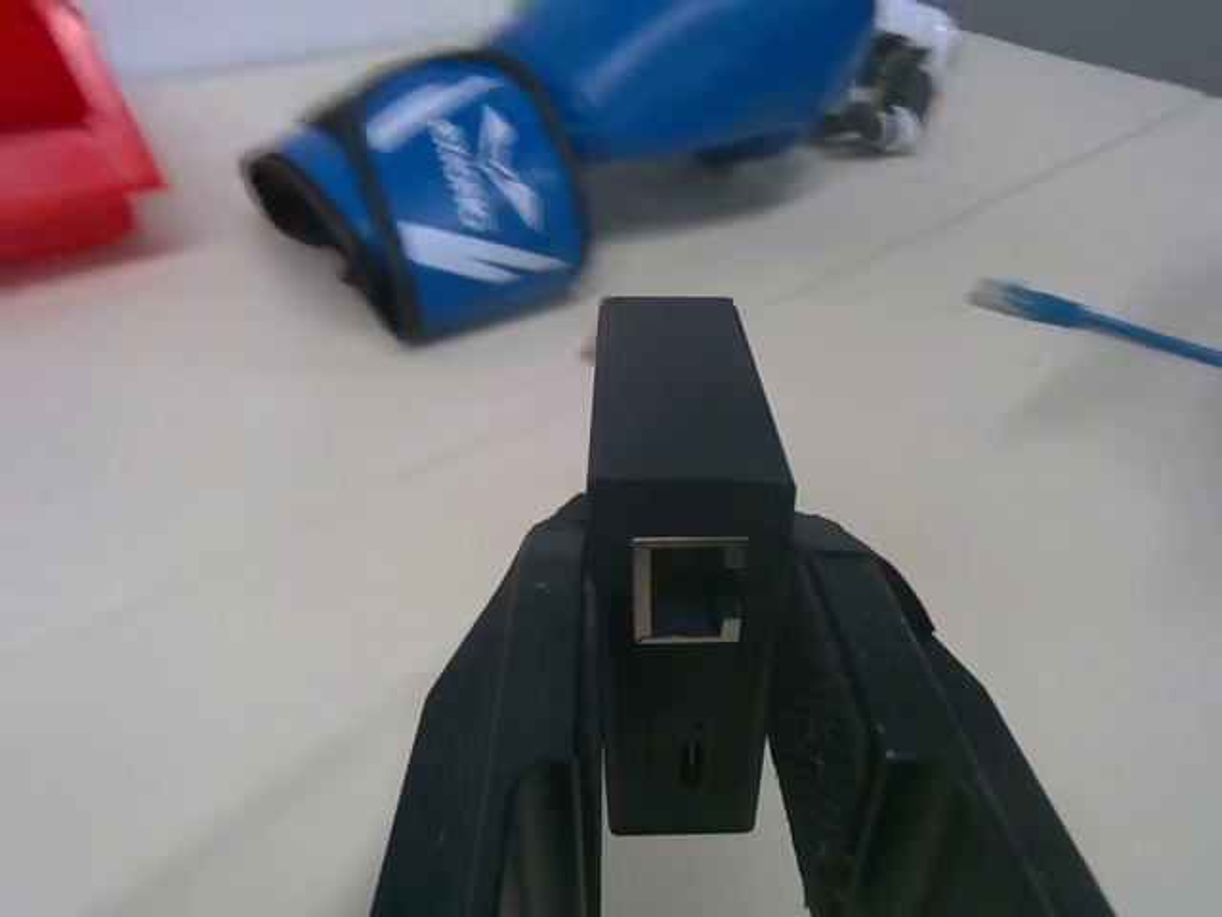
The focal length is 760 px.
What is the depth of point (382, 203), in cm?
25.2
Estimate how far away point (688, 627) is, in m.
0.07
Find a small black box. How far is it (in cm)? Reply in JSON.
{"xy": [690, 488], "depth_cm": 7.0}
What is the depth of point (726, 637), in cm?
7.6
